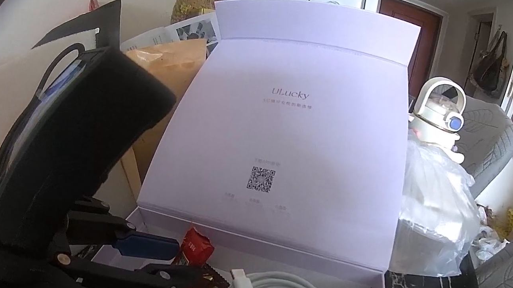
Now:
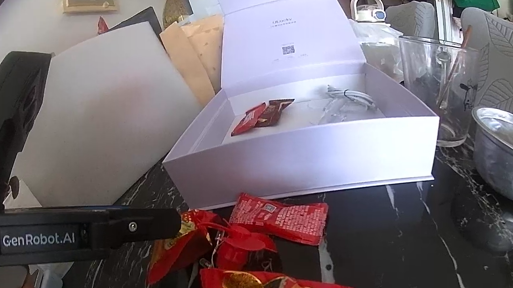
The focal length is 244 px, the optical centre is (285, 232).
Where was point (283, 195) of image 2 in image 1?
out of view
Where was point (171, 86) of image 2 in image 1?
hidden
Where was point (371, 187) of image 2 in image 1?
out of view
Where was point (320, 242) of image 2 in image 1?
out of view
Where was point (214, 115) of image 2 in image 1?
hidden
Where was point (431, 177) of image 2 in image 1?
out of view
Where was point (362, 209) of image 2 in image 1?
out of view
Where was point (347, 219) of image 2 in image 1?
out of view
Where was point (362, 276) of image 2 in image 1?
out of view
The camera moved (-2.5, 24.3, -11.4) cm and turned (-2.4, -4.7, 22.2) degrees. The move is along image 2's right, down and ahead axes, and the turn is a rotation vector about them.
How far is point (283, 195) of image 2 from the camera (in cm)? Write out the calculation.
Same point in image 1: out of view, so can't triangulate
Depth by eye: about 20.1 cm
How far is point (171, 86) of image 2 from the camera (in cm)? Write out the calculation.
Same point in image 1: hidden, so can't triangulate
Depth by eye: about 32.6 cm
